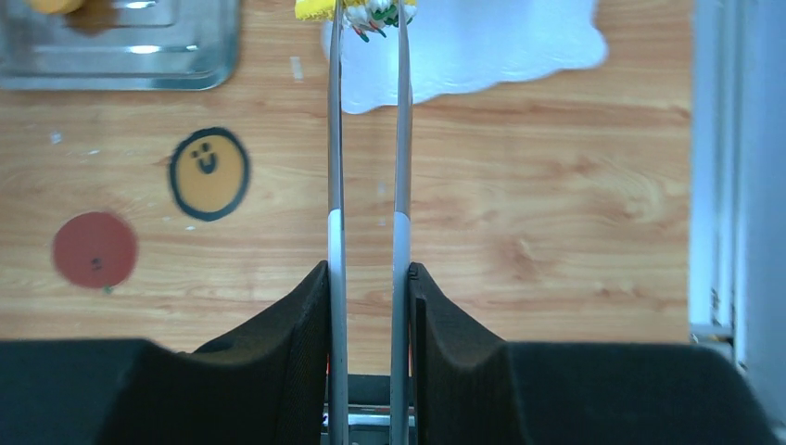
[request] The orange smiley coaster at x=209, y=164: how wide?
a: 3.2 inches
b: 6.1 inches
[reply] a
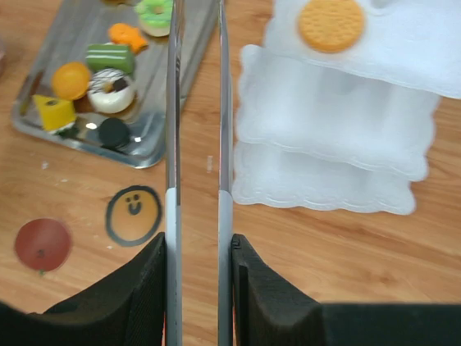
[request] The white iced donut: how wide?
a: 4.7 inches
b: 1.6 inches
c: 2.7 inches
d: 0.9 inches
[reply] c
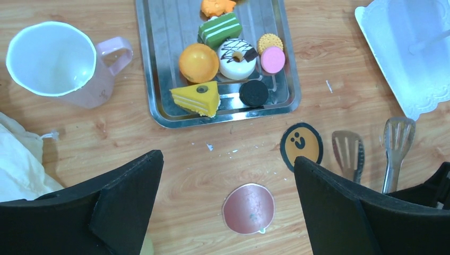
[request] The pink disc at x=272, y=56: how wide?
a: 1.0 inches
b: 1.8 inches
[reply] b
